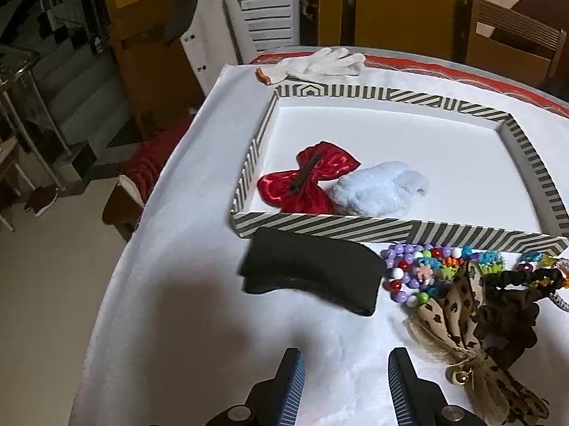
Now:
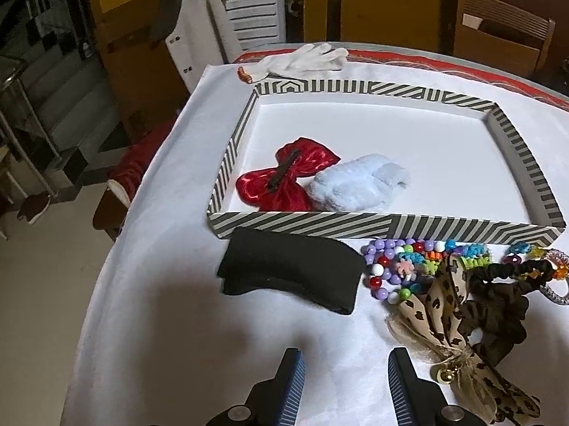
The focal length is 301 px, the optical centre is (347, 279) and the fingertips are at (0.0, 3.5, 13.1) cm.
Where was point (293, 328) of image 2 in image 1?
[313, 328]
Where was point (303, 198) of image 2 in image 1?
[324, 201]
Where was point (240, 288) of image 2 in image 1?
[262, 287]
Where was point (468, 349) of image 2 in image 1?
[482, 352]
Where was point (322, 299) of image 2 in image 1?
[344, 300]
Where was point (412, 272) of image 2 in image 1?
[430, 277]
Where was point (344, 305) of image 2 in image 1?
[366, 307]
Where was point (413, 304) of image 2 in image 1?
[431, 307]
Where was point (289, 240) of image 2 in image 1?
[311, 242]
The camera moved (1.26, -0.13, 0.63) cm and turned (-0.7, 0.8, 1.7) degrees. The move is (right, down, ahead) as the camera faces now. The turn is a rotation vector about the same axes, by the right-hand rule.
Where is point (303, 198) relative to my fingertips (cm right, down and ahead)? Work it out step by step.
In image 1: (324, 201)
Lens distortion: too large to triangulate
Depth by eye ~ 25.5 cm
Right of the camera ~ -3.9 cm
Down from the camera ~ -7.1 cm
From the fingertips = (right, down, depth) - fingertips = (-3.9, -7.1, 25.5) - (0.0, 3.5, 13.1) = (-3.9, -10.6, 12.4) cm
Between the fingers? no
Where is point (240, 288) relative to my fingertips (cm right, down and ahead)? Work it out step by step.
In image 1: (262, 287)
Lens distortion: too large to triangulate
Depth by eye ~ 21.6 cm
Right of the camera ~ -8.0 cm
Down from the camera ~ 0.6 cm
From the fingertips = (right, down, depth) - fingertips = (-8.0, 0.6, 21.6) - (0.0, 3.5, 13.1) = (-8.0, -2.9, 8.5) cm
Between the fingers? no
